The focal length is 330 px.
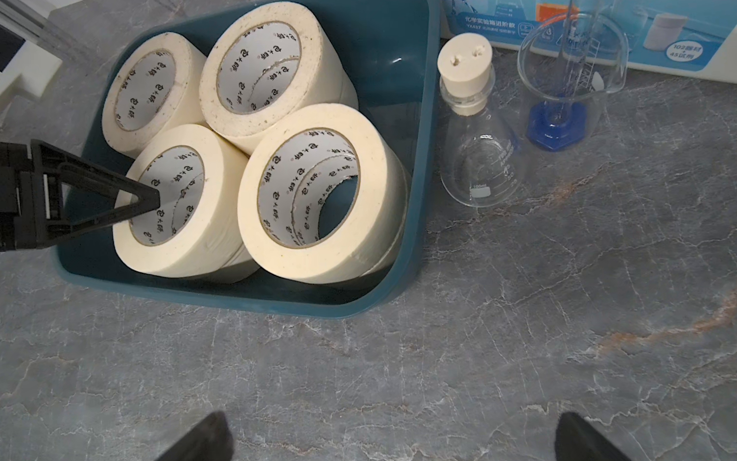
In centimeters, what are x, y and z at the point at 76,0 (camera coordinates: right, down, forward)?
(-48.3, -35.4, 59.7)

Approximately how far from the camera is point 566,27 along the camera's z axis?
194 mm

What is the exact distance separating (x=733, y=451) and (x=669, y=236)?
116 mm

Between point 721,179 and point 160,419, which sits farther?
point 160,419

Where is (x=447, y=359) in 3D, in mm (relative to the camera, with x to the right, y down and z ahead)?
(59, 88, 234)

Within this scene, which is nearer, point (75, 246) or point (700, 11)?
point (700, 11)

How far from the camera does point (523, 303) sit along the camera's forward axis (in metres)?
0.225

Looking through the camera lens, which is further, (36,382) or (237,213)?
(36,382)

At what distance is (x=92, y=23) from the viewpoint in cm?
61.1

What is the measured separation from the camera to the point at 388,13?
0.283 metres

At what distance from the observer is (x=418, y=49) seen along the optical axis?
0.300m

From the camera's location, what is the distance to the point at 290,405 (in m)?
0.272

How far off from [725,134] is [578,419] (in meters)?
0.234

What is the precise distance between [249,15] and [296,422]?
1.051 ft

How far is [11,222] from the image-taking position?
24.0cm

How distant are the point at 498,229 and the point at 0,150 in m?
0.342

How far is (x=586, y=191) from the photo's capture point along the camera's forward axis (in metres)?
0.229

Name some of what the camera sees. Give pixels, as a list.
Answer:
- beaker (569, 75)
- stoppered glass flask (479, 160)
